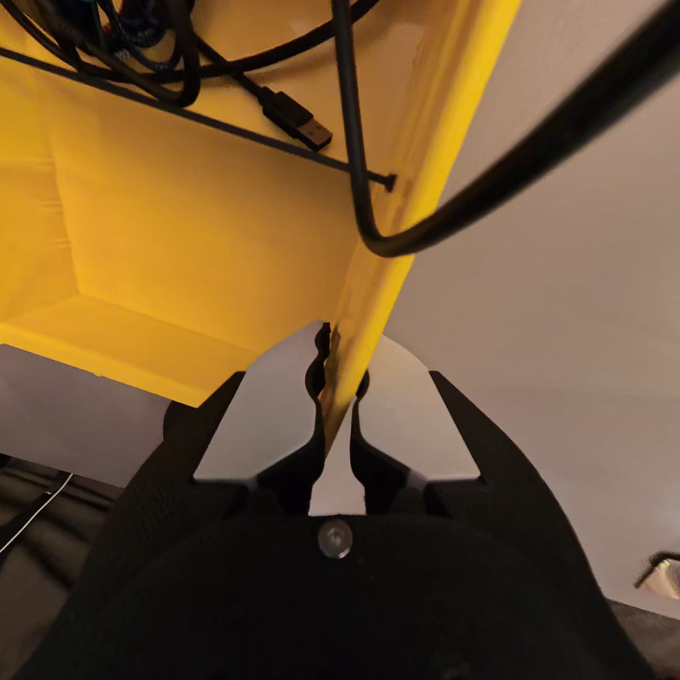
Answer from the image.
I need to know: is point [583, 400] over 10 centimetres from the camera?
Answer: yes
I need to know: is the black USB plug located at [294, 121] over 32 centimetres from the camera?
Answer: no
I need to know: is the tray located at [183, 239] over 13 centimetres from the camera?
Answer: yes
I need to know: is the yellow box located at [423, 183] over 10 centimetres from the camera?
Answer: no
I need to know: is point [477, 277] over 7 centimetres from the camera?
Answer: yes
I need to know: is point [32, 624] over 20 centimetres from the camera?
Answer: yes
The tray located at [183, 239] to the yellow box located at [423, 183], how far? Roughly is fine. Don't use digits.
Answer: sixteen centimetres
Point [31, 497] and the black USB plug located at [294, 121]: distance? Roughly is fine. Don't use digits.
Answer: fifty-four centimetres
